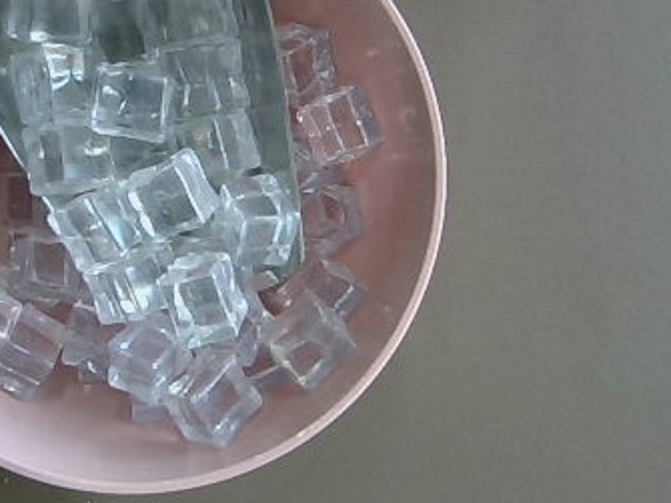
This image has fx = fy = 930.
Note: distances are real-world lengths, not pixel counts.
- How far is the spot at pixel (313,393) from the spot at pixel (99,339)? A rough figure will do. Reply in plain English.
- Straight-line distance, the spot at pixel (313,393) to the spot at pixel (99,339): 3 in.
- Identify the one closer to the camera: the spot at pixel (347,35) or the spot at pixel (435,455). Use a full sentence.
- In the depth comparison of the spot at pixel (347,35) and the spot at pixel (435,455), the closer one is the spot at pixel (347,35).
- what is distance of the spot at pixel (99,339) to the camera
A rough figure will do. Tell me briefly.
- The spot at pixel (99,339) sits 13 in from the camera.
- Find the depth of the spot at pixel (579,49). A rough figure will do. Use a full sentence.
- In this image, the depth of the spot at pixel (579,49) is roughly 16 in.
- Distance of the spot at pixel (153,371) from the lens? A rough figure will do. Use a full sentence.
- The spot at pixel (153,371) is at a depth of 12 in.
- How much distance separates the camera from the spot at pixel (193,415)? A rough figure will do. Use a full sentence.
- The z-distance from the camera to the spot at pixel (193,415) is 12 in.
